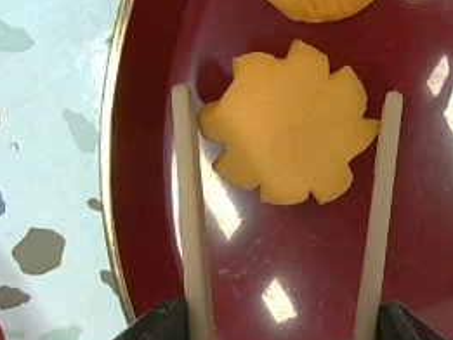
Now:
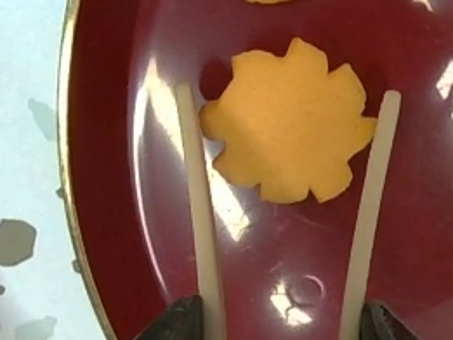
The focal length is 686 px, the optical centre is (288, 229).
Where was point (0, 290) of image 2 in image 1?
[26, 298]
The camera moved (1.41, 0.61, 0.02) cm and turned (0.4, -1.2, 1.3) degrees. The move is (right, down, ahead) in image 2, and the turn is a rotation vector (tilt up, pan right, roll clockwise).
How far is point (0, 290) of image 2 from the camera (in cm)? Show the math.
In image 1: (26, 298)
Lens distortion: small
Without the rotation = (26, 298) rotated by (-0.4, 1.2, -1.3) degrees = (44, 308)
Disparity in x = 44 - 0 = 44 px
Pixels from centre = 44 - 288 = -244 px
Depth = (focal length * move right - pixels from centre * move ahead) / disparity = (686 * 1.41 - (-244) * 0.02) / 44 = (967.26 - (-4.88)) / 44 = 972.14 / 44 = 22.1 cm
